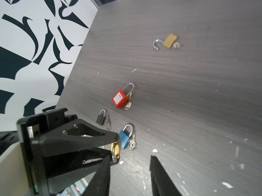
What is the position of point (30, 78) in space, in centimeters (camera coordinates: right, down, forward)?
(-50.9, -9.3, 56.0)

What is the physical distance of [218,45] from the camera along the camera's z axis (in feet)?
0.861

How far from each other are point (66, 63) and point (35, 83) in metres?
0.187

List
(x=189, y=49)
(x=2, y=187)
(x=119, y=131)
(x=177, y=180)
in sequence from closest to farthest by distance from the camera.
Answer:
(x=2, y=187), (x=177, y=180), (x=189, y=49), (x=119, y=131)

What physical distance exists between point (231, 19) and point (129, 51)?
290mm

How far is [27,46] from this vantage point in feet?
1.721

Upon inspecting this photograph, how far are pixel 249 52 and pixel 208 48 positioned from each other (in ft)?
0.244

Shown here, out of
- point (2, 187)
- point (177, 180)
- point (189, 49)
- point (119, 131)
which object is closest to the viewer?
point (2, 187)

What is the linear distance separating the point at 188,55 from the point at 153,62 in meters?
0.099

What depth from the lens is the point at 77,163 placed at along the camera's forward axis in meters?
0.148

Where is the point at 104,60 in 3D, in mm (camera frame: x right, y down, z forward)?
(-116, -155, 487)

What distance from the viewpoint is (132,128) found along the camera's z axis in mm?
319

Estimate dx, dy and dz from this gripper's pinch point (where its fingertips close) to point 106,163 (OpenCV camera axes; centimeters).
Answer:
(-1.7, -0.5, -1.2)

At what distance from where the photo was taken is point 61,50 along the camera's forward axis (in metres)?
0.629

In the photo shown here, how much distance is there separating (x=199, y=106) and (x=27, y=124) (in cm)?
29.8

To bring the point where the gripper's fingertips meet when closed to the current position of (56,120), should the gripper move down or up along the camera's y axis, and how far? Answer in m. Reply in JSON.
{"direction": "up", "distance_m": 0.022}

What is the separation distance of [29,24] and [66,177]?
68.6 centimetres

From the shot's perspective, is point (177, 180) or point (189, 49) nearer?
point (177, 180)

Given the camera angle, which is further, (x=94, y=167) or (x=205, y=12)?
(x=205, y=12)

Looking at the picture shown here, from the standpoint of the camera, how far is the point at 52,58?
1.996 feet

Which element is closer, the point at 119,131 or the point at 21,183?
the point at 21,183

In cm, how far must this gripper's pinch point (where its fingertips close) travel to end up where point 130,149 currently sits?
22.5

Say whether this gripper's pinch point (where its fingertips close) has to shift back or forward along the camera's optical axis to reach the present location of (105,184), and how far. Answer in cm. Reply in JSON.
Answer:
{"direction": "back", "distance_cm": 2.2}

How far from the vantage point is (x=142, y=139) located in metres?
0.296

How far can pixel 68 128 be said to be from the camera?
0.469ft

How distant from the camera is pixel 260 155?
0.182 metres

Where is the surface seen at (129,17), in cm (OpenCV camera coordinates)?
(-0.6, -32.5, 47.8)
